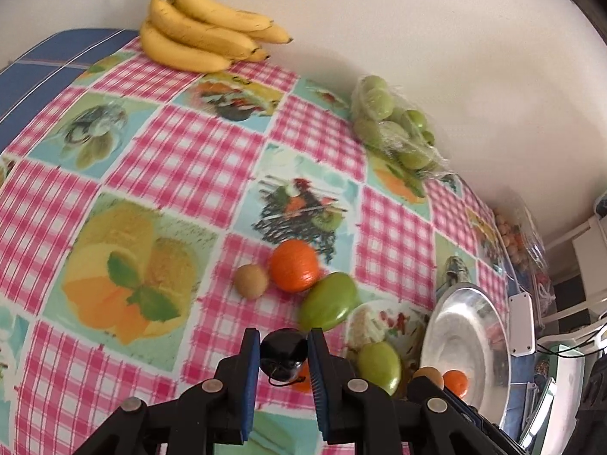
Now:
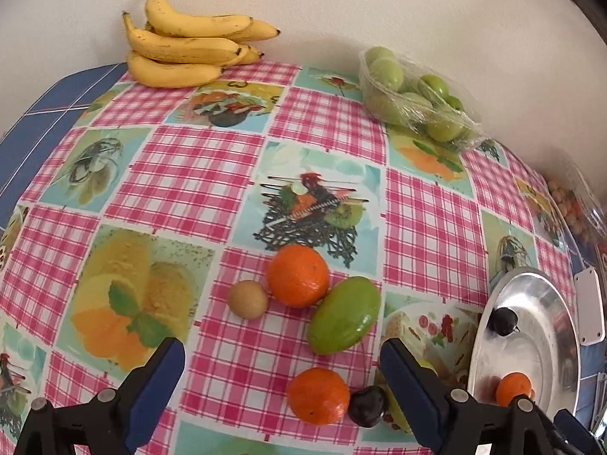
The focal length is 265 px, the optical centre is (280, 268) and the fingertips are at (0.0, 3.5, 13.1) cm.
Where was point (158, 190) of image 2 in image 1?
[164, 168]
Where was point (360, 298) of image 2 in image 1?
[343, 290]
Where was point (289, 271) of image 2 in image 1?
[288, 262]
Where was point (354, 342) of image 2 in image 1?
[333, 327]
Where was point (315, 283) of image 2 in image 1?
[308, 275]
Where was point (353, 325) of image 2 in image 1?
[336, 313]
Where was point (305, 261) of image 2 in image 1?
[304, 256]
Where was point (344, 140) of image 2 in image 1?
[332, 154]
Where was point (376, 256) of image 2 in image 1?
[350, 258]
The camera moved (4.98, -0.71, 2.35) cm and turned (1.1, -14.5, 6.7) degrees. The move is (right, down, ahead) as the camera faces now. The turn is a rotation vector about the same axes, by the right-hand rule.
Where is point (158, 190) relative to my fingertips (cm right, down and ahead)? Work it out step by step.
Same point in image 1: (164, 168)
Lens distortion: significant, but it mostly cancels in the depth
Corrected for the turn = (164, 168) rotated by (-1.1, 14.5, -6.7) degrees = (228, 190)
Parallax in x = 228 - 158 = 70 px
Pixels from centre = 228 - 280 = -52 px
Depth = (focal length · move right - pixels from centre · move ahead) / parallax = (265 · 4.98 - (-52) · 2.35) / 70 = (1319.7 - (-122.2)) / 70 = 1441.9 / 70 = 20.6 cm
Right of the camera ≈ -10.7 cm
Down from the camera ≈ -6.8 cm
From the fingertips = (right, down, depth) - fingertips = (-10.7, -6.8, 20.6) - (0.0, 3.5, 13.1) = (-10.7, -10.3, 7.5) cm
Between the fingers? no
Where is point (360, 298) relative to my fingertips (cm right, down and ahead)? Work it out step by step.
Same point in image 1: (343, 290)
Lens distortion: small
Corrected for the turn = (343, 290) rotated by (-1.1, 14.5, -6.7) degrees = (423, 285)
Parallax in x = 423 - 360 = 63 px
Pixels from centre = 423 - 280 = 143 px
Depth = (focal length · move right - pixels from centre · move ahead) / parallax = (265 · 4.98 - 143 · 2.35) / 63 = (1319.7 - 336.05) / 63 = 983.65 / 63 = 15.6 cm
Right of the camera = (x - centre x) · depth / focal length = (360 - 280) · 15.6 / 265 = 4.7 cm
Down from the camera = (y - centre y) · depth / focal length = (298 - 268) · 15.6 / 265 = 1.8 cm
From the fingertips = (right, down, depth) - fingertips = (4.7, 1.8, 15.6) - (0.0, 3.5, 13.1) = (4.7, -1.7, 2.5) cm
Between the fingers? no
